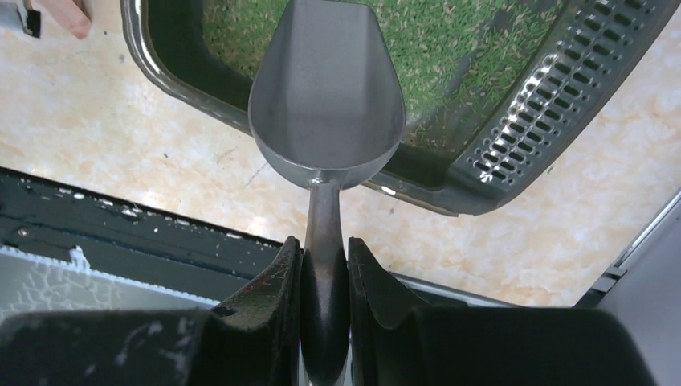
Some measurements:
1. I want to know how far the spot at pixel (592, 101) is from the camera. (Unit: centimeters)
25.6
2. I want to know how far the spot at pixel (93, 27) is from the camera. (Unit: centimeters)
32.1
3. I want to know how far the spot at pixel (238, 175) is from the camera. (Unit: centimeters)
39.0
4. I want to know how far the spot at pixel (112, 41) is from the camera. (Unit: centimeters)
32.6
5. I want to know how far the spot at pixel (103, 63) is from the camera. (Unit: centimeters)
33.7
